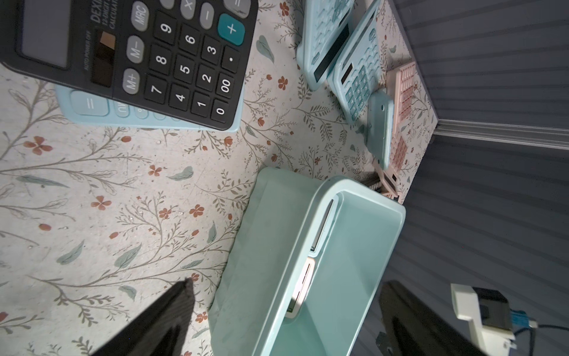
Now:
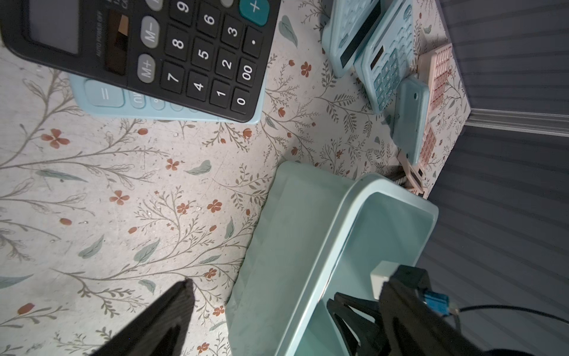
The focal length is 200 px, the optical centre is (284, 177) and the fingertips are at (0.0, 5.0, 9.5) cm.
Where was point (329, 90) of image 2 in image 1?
[306, 102]
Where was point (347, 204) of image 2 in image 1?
[316, 202]
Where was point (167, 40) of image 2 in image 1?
[151, 57]
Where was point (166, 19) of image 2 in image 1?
[151, 39]
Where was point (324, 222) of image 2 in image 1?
[298, 219]
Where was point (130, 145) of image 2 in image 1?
[113, 152]
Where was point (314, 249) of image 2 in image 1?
[289, 249]
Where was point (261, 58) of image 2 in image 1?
[238, 73]
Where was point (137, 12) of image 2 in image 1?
[124, 32]
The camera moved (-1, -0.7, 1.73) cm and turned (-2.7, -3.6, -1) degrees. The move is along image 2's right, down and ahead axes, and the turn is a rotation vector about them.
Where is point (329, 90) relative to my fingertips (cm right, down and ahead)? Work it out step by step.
Same point in image 1: (306, 102)
Lens distortion: small
With the camera's turn undone = (306, 102) rotated by (2.7, 3.6, 1) degrees = (321, 91)
Disparity in x = 321 − 329 = -8 px, too small to triangulate
Depth by eye ≈ 28.9 cm
Right of the camera ≈ 6.6 cm
Down from the camera ≈ -11.8 cm
From the fingertips = (right, down, depth) − fingertips = (6.6, -11.8, 28.9) − (0.0, 5.0, 9.5) = (6.6, -16.8, 19.4) cm
Is that point where the fingertips would close? no
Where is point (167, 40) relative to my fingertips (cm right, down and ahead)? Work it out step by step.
Same point in image 1: (151, 57)
Lens distortion: small
With the camera's turn undone = (151, 57) rotated by (2.7, 3.6, 1) degrees = (167, 47)
Disparity in y = 47 − 40 = 7 px, too small to triangulate
Depth by eye ≈ 13.6 cm
Right of the camera ≈ -8.0 cm
Down from the camera ≈ -8.7 cm
From the fingertips = (right, down, depth) − fingertips = (-8.0, -8.7, 13.6) − (0.0, 5.0, 9.5) = (-8.0, -13.7, 4.1) cm
Is that point where the fingertips would close? no
